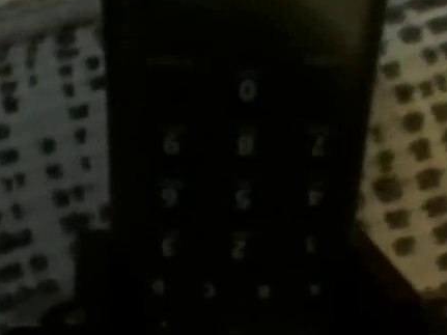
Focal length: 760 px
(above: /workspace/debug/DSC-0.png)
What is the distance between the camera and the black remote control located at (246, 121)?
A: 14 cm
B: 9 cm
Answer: A
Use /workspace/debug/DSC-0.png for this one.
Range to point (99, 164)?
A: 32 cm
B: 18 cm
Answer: B
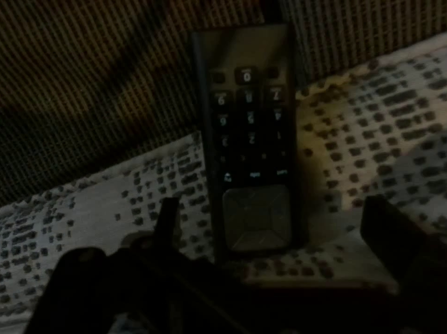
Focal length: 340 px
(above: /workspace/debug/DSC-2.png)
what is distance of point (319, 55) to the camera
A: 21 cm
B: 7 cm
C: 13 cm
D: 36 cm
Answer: A
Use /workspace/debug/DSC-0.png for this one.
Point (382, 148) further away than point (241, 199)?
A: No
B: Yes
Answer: B
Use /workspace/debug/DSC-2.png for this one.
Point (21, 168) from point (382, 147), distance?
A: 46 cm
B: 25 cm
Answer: B
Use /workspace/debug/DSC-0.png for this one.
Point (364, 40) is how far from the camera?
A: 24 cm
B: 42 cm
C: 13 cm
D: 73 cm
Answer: C
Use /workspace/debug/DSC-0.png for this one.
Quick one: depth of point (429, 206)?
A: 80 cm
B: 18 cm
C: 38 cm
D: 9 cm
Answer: B
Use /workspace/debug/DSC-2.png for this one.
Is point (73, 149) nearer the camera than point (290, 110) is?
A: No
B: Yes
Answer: A
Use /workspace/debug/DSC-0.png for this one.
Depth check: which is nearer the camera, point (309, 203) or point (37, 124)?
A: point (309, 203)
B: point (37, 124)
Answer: A
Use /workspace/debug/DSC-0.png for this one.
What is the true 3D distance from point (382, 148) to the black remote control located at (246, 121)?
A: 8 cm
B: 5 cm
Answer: B
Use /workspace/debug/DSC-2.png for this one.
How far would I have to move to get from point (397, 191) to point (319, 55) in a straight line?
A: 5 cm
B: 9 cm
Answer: B
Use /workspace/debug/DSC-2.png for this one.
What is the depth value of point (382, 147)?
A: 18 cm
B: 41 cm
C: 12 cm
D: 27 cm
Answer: A
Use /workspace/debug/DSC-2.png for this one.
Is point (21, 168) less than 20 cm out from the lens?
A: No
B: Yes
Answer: A
